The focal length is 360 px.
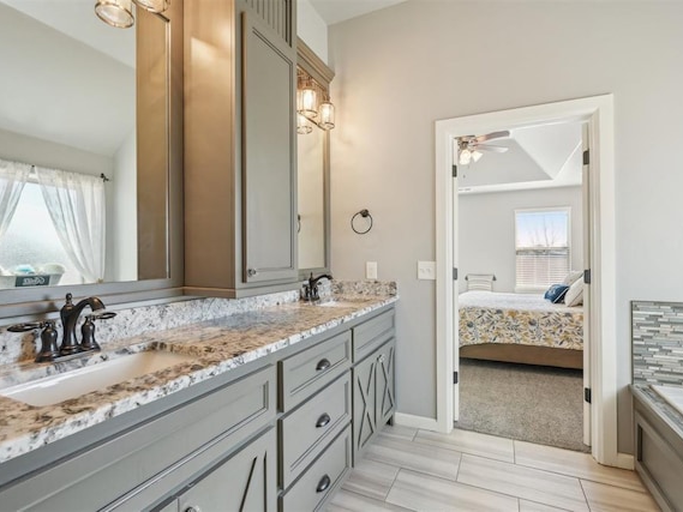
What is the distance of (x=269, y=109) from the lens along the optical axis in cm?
172

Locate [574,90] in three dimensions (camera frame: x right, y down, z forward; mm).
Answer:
(1422, -1011, 2170)

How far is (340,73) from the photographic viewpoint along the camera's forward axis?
112 inches

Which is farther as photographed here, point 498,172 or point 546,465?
point 498,172

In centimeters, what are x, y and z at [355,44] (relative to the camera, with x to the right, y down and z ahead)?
(11, -165, 278)

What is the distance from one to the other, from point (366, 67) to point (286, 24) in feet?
3.36

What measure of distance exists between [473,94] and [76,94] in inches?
87.8

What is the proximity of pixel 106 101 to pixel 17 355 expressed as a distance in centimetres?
97

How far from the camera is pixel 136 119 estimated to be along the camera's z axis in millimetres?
1502

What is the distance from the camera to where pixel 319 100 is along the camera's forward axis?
2.72 m

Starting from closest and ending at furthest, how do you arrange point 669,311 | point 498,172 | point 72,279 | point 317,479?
1. point 72,279
2. point 317,479
3. point 669,311
4. point 498,172

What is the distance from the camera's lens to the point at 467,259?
7.04 metres

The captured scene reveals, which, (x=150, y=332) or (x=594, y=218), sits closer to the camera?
(x=150, y=332)

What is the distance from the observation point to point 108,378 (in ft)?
3.79

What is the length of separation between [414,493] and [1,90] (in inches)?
94.4

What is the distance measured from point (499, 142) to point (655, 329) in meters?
3.02

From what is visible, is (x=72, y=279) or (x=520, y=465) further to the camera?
(x=520, y=465)

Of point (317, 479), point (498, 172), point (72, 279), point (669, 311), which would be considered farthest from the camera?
point (498, 172)

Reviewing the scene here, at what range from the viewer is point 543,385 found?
3260mm

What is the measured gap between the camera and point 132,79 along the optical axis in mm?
1485

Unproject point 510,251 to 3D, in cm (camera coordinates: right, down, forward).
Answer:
(317, -9, 667)

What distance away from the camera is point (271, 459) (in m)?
1.29

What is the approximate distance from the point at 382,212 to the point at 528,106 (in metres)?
1.16
